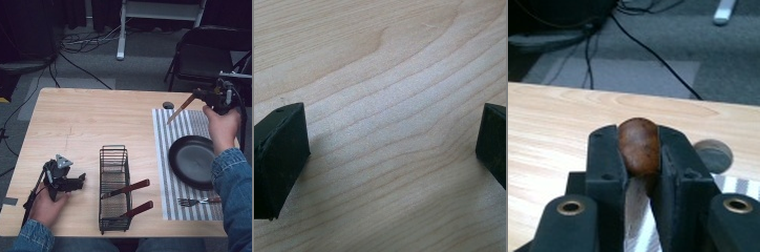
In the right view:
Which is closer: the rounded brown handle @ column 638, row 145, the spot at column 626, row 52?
The rounded brown handle @ column 638, row 145, by the look of it.

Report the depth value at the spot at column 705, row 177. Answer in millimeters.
It's 77 mm away.

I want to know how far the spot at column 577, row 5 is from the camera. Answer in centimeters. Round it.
I'd say 162 cm.

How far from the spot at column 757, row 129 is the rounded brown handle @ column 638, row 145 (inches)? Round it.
Straight line: 13 in.

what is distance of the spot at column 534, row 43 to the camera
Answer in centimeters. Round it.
The camera is 172 cm from the spot at column 534, row 43.

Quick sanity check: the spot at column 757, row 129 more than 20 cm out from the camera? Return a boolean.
True

